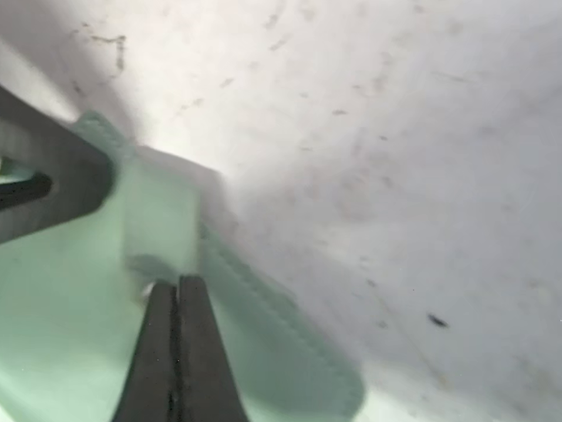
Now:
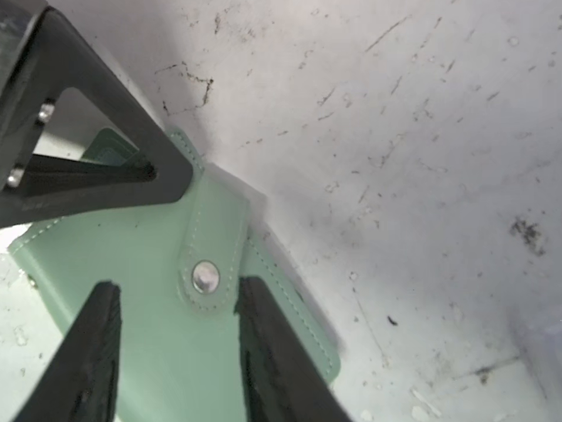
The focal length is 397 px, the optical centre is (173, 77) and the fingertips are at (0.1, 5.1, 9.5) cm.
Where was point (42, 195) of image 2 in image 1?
out of view
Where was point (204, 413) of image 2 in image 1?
out of view
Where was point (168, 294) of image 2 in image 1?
[115, 329]
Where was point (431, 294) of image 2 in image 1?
[494, 272]
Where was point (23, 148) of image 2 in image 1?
out of view
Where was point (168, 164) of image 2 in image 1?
[66, 168]
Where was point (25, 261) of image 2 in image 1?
out of view
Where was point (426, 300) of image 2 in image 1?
[488, 281]
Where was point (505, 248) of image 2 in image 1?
out of view
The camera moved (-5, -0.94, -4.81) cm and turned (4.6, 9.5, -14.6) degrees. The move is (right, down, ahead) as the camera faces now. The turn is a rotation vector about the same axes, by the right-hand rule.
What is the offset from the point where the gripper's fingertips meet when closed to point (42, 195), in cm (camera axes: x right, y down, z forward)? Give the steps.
Same point in image 1: out of view, so can't triangulate
Depth by eye ≈ 12.9 cm
Right of the camera ≈ -4.3 cm
Down from the camera ≈ 3.6 cm
Offset = (right, down, depth) − fingertips = (-4.3, 3.6, 12.9) − (0.1, 5.1, 9.5) = (-4.4, -1.5, 3.4) cm
Would closing now pinch that exact spot? no
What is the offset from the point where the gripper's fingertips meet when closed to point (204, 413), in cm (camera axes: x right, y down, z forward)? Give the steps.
Same point in image 1: out of view, so can't triangulate
Depth by eye ≈ 14.8 cm
Right of the camera ≈ 1.2 cm
Down from the camera ≈ 11.7 cm
Offset = (right, down, depth) − fingertips = (1.2, 11.7, 14.8) − (0.1, 5.1, 9.5) = (1.1, 6.6, 5.3) cm
Would closing now pinch that exact spot? no
